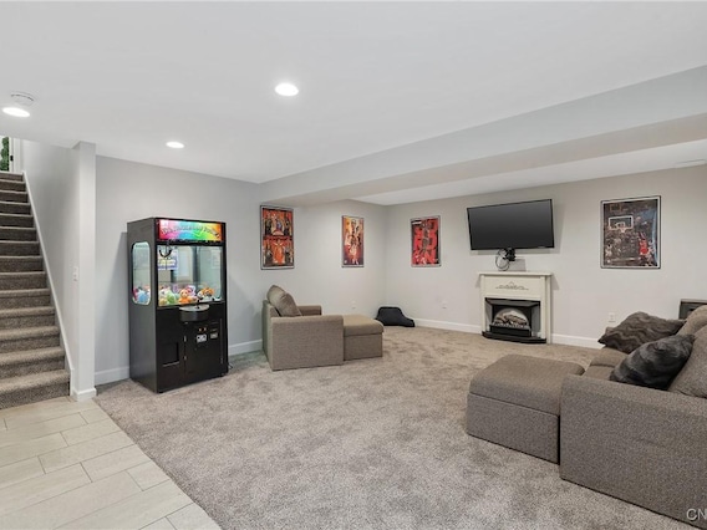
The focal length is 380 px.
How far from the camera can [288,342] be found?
428cm

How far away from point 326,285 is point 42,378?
389 centimetres

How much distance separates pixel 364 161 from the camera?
4002 millimetres

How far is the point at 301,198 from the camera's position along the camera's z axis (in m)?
5.05

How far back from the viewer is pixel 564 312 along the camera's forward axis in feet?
18.4

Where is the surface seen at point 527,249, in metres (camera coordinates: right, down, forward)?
(2.68, -0.24, 5.95)

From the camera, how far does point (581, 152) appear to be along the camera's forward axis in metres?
3.03

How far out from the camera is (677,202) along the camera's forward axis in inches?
190

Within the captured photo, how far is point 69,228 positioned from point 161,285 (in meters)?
1.08

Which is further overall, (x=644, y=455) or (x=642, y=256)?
(x=642, y=256)

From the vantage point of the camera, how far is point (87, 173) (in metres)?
3.41

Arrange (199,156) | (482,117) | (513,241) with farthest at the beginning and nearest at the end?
1. (513,241)
2. (199,156)
3. (482,117)

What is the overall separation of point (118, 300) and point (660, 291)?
649cm

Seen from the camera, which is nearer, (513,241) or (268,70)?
(268,70)

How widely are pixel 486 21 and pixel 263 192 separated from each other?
156 inches

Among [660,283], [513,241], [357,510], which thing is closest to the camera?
[357,510]

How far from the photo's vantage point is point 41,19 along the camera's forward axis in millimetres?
1661

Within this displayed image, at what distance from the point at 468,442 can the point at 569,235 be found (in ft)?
13.4

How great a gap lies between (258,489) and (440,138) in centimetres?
302

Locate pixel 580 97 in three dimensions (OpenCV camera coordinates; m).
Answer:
(1.55, -1.15, 2.64)

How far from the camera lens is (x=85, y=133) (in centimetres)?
313

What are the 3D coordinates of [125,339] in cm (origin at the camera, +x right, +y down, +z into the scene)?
(-250, 81, 401)
